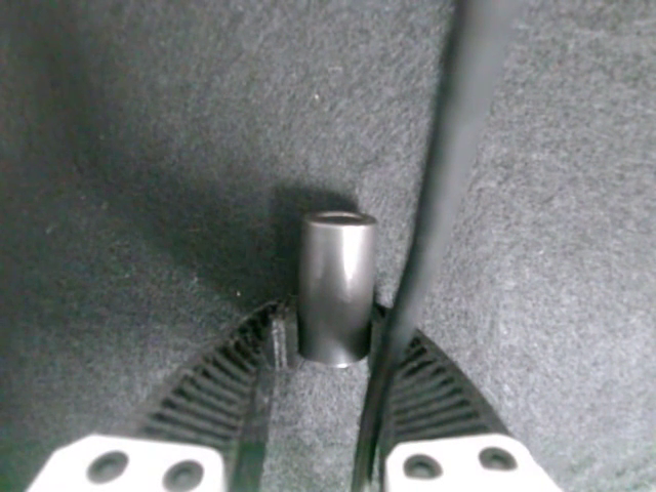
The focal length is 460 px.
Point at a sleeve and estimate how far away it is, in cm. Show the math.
Pixel: (336, 277)
Edge pixels: (334, 365), (338, 211)
Size in pixels = √((338 - 334)² + (365 - 211)²) = 154 px
Actual size ≈ 4.4 cm
Depth = focal length × actual size / size in pixels = 460 × 4.4 / 154 = 13.1 cm
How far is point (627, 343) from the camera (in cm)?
18.0
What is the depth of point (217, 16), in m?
0.159
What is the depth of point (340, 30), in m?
0.159
